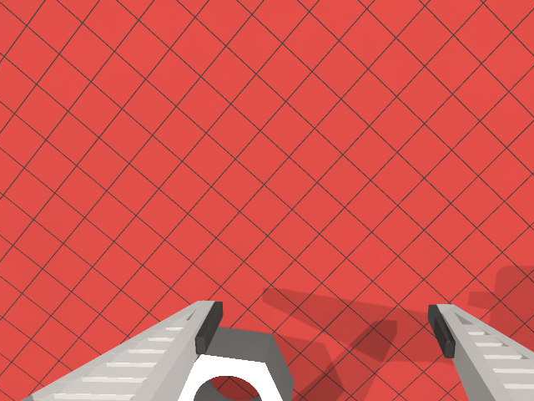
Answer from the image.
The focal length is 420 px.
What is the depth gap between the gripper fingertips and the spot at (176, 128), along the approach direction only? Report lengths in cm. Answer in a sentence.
Ignoring sideways offset, the spot at (176, 128) is ahead of the fingertips along the gripper's pointing direction by 1.9 cm.
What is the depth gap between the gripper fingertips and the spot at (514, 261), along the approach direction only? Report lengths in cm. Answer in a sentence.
Ignoring sideways offset, the spot at (514, 261) is ahead of the fingertips along the gripper's pointing direction by 1.6 cm.
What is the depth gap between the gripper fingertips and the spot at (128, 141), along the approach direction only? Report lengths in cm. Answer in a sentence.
Ignoring sideways offset, the spot at (128, 141) is ahead of the fingertips along the gripper's pointing direction by 1.9 cm.
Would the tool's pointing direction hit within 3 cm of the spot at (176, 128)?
no
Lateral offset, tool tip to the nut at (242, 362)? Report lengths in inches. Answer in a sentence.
To be in line with the nut at (242, 362), the fingertips should slide 0.9 in left.
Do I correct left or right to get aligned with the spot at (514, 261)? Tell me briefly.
The spot at (514, 261) is positioned to the gripper's right.
